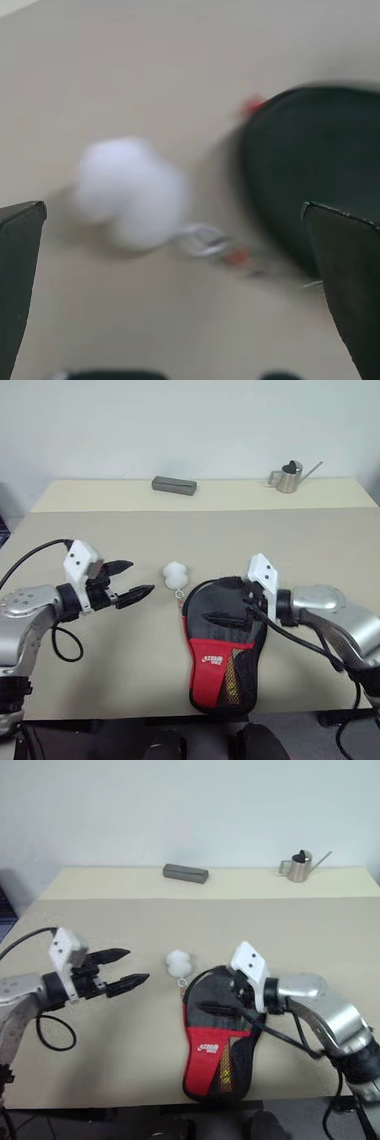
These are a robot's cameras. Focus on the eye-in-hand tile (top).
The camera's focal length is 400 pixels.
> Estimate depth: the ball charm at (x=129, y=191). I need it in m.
From the viewpoint of this photo, the ball charm at (x=129, y=191) is 0.183 m away.
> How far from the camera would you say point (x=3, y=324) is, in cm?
In camera coordinates, point (x=3, y=324) has a depth of 7.0 cm.
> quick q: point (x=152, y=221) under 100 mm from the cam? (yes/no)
no
